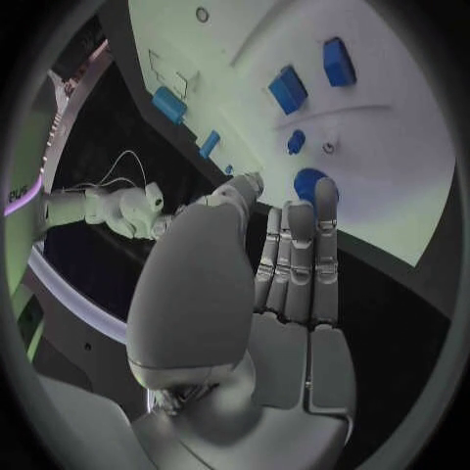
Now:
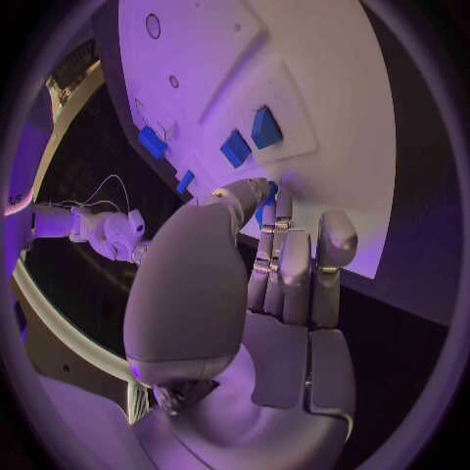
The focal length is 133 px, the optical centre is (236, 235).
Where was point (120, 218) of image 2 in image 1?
[137, 194]
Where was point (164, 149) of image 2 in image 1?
[182, 111]
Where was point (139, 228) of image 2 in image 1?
[157, 202]
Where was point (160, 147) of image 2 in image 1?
[177, 109]
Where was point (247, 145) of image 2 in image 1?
[303, 86]
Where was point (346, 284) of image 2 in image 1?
[382, 268]
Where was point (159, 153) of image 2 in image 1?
[176, 116]
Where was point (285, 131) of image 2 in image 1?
[359, 74]
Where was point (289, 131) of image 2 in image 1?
[364, 75]
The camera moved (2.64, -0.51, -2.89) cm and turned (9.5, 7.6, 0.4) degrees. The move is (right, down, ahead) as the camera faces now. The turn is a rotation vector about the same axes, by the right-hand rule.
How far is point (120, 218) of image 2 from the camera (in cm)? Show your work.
Match in image 1: (137, 194)
Lens distortion: too large to triangulate
Depth by eye: about 28.6 cm
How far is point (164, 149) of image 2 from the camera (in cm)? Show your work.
Match in image 1: (182, 111)
Lens distortion: too large to triangulate
Depth by eye: about 22.8 cm
